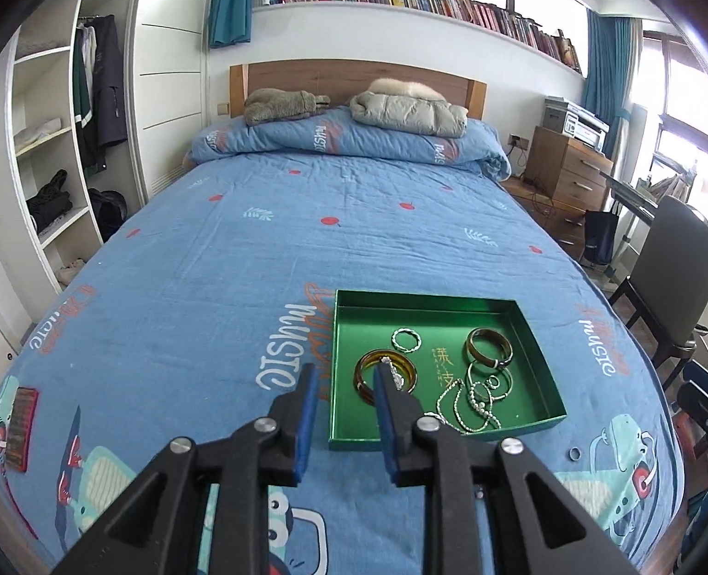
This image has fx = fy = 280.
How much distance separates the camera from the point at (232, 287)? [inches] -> I'd say 17.4 in.
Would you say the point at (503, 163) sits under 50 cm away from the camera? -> No
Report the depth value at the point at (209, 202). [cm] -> Maybe 71.8 cm.
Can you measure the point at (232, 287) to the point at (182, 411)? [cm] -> That's roughly 22.8 cm.
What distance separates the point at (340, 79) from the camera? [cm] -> The depth is 132.9 cm.
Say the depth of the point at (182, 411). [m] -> I'd say 0.268 m.
